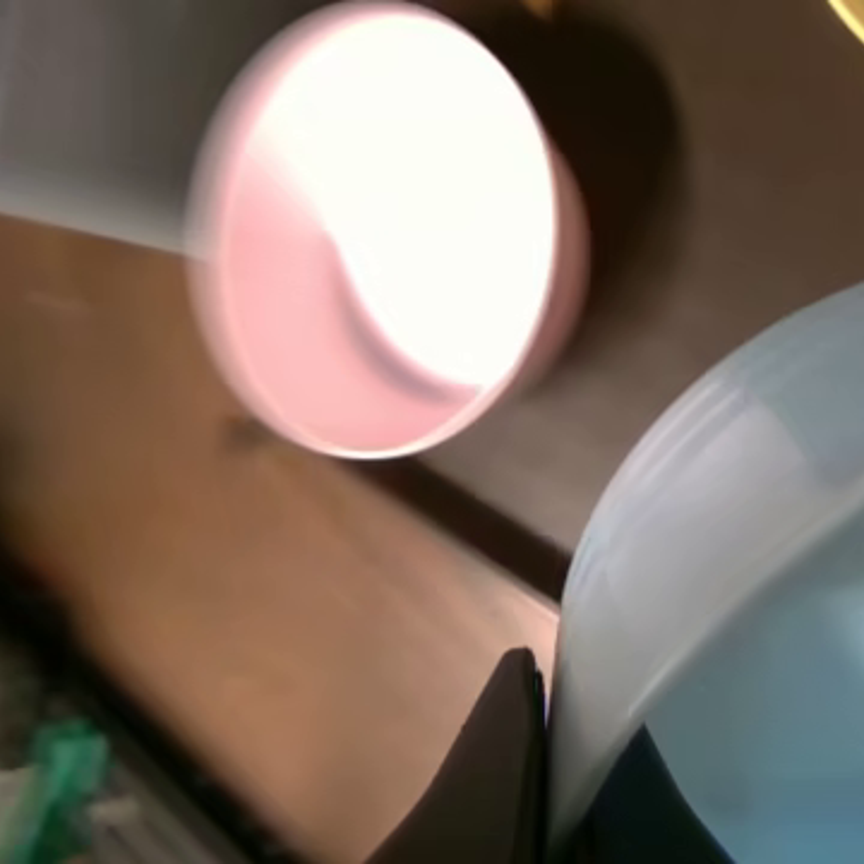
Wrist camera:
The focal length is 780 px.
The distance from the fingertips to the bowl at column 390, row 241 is 0.192 m.
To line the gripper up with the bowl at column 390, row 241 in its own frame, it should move 0.052 m left and 0.021 m up.
